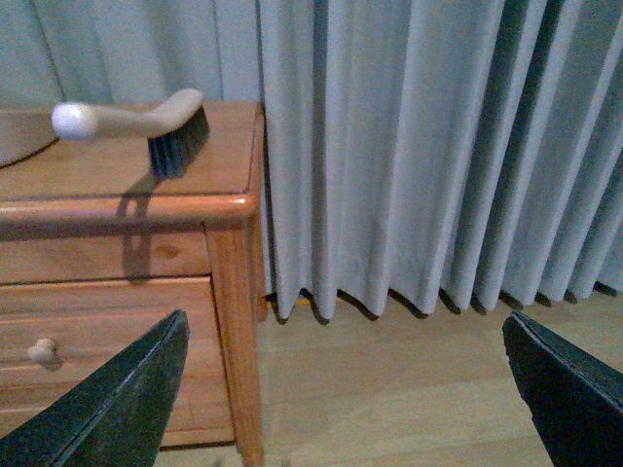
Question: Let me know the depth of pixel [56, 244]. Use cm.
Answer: 37.5

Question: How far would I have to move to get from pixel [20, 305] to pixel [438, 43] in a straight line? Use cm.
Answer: 73.9

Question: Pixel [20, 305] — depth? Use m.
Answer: 0.398

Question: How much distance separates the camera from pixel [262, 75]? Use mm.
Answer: 678

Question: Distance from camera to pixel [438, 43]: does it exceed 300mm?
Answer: Yes.

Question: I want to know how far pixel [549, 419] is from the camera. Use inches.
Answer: 3.3

